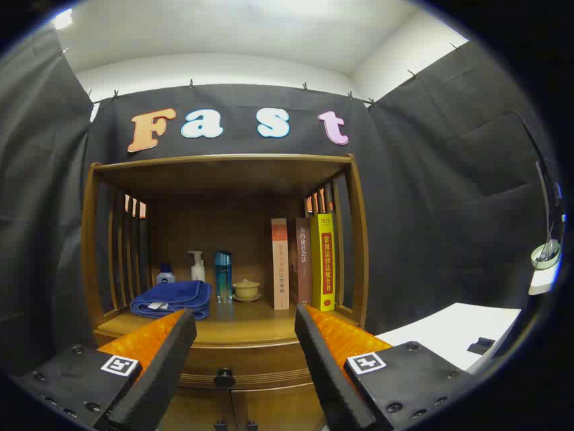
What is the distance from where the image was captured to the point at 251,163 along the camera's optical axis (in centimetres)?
43.1

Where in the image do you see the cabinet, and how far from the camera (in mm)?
[224,349], 308 mm

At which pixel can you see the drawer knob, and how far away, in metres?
(224,377), 0.283 metres

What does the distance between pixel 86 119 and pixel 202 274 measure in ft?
4.813

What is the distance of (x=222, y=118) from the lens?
1.214m

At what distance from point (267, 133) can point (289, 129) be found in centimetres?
14.9

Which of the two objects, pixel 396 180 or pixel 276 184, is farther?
pixel 396 180

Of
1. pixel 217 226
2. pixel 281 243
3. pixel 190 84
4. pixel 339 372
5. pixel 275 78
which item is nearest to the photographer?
pixel 339 372

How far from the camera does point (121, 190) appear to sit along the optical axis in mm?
452

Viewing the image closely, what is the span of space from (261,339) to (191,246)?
1.499ft

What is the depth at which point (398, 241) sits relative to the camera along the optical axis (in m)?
1.196

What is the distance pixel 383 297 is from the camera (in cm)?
109.0

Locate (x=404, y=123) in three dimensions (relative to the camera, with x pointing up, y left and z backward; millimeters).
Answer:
(772, -921, -1324)

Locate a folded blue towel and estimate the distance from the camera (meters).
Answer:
(171, 298), 0.435 meters

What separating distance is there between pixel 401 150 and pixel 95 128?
2.119m

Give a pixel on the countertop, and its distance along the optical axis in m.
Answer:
(244, 327), 0.404 m

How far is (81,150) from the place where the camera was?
0.828 m

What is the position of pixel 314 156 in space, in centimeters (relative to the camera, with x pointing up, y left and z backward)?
(14.0, -6.2, -44.3)

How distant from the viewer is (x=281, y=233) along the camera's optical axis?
57.2cm

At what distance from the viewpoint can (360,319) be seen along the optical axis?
1.255ft

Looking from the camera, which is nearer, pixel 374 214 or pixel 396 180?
pixel 374 214

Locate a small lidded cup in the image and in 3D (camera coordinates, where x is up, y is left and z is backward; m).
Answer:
(246, 289), at (-0.252, 0.113, -0.606)
